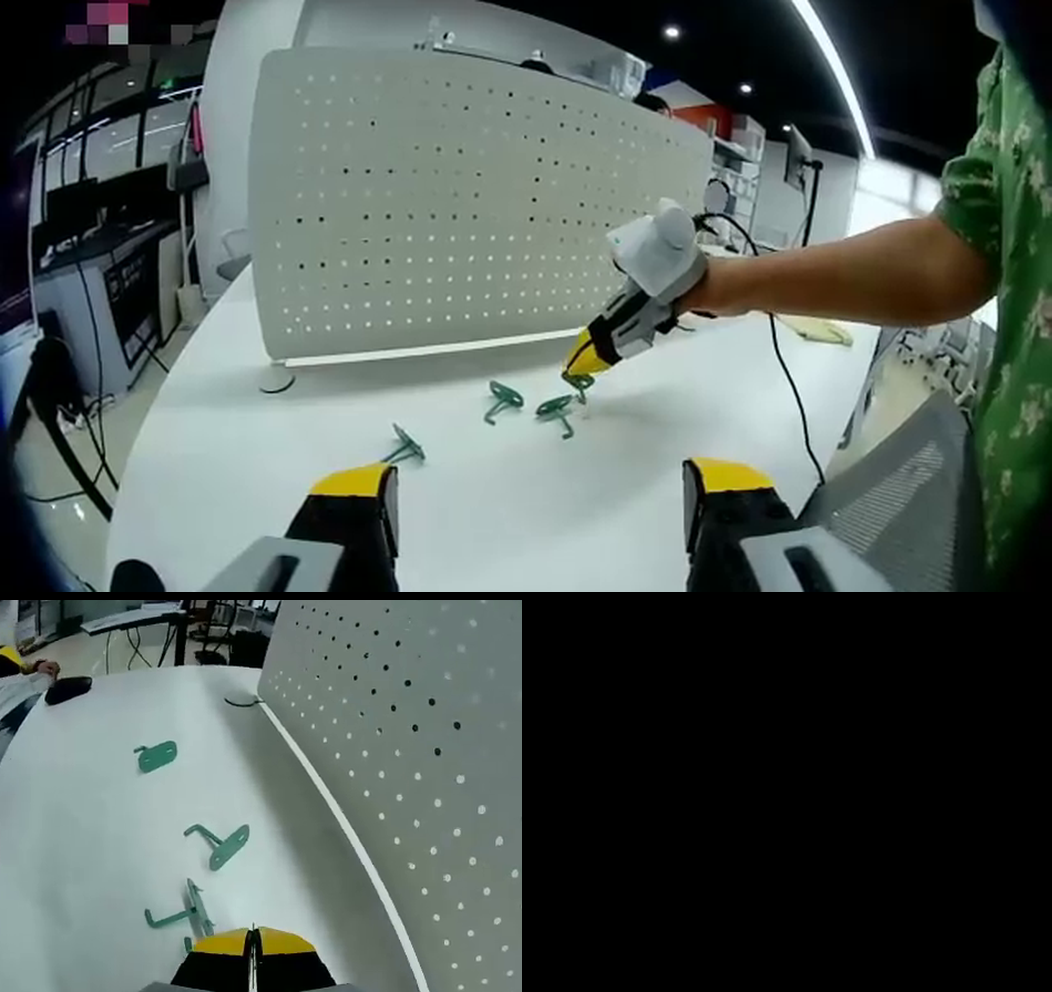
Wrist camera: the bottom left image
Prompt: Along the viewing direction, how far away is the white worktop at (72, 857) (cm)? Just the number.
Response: 14.0

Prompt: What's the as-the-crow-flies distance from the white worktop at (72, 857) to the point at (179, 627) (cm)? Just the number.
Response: 73.4

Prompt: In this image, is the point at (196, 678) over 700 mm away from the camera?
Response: No

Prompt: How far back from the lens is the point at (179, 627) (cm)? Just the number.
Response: 56.6

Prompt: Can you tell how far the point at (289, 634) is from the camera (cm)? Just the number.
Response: 26.2

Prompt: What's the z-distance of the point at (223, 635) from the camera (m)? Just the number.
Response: 3.628

